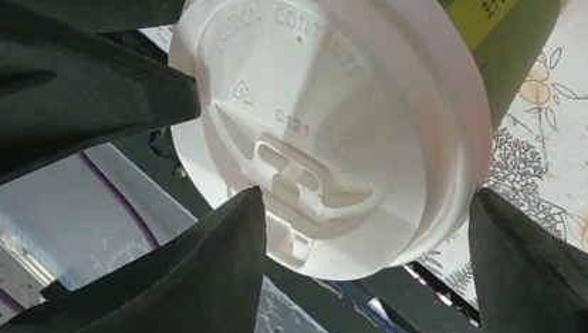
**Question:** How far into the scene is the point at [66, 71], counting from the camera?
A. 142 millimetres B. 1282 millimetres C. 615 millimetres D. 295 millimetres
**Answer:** A

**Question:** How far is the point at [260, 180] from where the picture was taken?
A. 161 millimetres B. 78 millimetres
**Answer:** A

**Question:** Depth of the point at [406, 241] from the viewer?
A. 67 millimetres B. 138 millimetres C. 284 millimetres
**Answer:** B

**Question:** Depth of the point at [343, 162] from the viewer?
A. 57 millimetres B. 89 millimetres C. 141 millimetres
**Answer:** C

